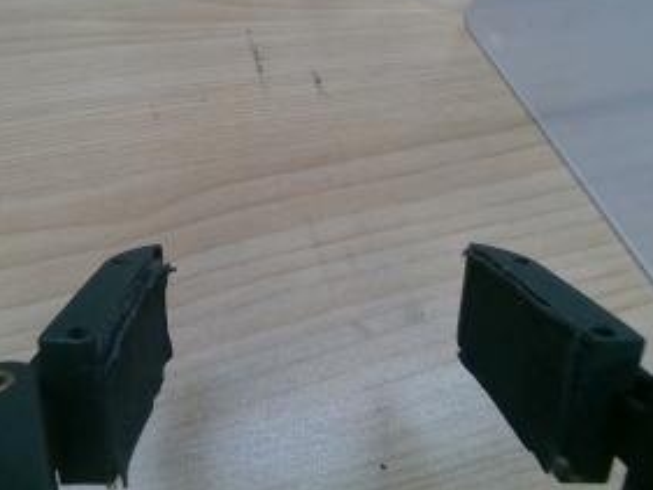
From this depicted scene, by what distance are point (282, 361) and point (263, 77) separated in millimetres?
120

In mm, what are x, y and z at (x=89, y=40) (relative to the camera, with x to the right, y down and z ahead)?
(-102, -88, 207)

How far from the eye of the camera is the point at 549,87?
0.212 metres

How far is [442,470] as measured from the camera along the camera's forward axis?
0.421ft

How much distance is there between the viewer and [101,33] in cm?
21.0

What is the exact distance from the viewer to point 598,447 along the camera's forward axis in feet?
0.255

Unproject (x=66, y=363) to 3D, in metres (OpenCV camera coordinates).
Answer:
(-0.035, 0.016, 0.063)

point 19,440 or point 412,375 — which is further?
point 412,375

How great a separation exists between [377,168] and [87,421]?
13.7cm

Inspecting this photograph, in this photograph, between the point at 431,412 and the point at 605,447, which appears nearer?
the point at 605,447

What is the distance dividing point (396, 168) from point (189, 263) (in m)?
0.080

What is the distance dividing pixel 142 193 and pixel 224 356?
6.5cm

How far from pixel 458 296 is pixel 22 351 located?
5.01 inches

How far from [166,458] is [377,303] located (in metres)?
0.073

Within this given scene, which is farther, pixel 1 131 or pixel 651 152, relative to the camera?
pixel 651 152

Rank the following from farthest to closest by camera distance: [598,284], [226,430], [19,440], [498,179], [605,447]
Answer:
[498,179], [598,284], [226,430], [605,447], [19,440]

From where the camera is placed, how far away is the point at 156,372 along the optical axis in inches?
3.46

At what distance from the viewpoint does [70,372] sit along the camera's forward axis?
0.208 ft

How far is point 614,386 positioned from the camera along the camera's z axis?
7.5 cm

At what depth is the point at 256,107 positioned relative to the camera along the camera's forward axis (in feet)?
0.636

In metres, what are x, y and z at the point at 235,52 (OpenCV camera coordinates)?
(-0.039, -0.082, 0.211)

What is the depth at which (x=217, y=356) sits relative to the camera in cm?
13.7

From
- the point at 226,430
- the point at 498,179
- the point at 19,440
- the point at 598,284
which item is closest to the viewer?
the point at 19,440
